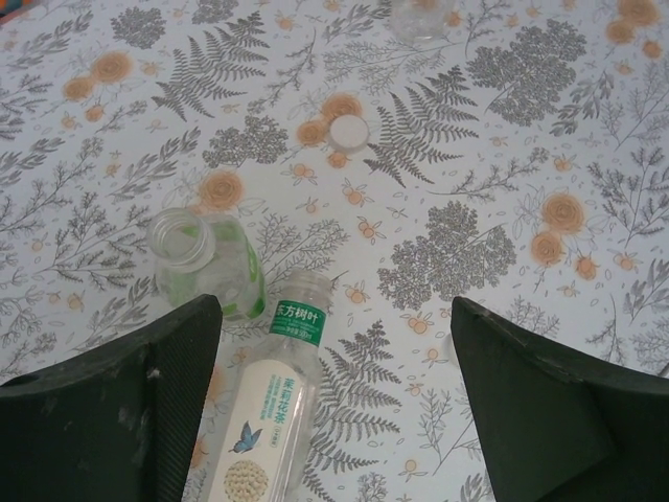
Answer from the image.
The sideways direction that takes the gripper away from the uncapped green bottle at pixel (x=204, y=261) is right.
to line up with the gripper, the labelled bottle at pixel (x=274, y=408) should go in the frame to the right.
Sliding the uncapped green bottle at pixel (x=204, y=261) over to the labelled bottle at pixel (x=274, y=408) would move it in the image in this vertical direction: down.
